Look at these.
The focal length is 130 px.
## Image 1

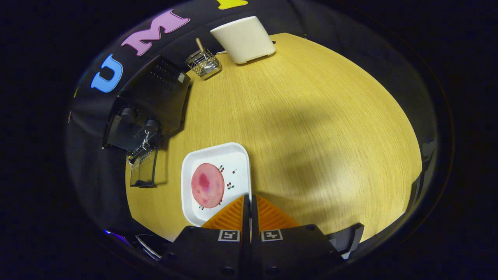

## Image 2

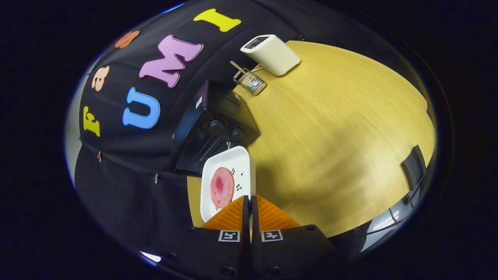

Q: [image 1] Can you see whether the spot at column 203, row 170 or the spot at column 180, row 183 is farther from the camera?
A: the spot at column 180, row 183
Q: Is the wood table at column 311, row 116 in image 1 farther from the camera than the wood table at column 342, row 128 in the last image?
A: nope
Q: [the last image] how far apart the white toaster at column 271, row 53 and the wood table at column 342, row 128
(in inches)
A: 12.3 inches
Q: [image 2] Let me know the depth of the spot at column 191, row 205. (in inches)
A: 27.1 inches
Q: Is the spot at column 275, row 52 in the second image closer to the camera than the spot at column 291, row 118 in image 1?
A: nope
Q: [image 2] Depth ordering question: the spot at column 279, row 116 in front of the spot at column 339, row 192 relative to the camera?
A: nope
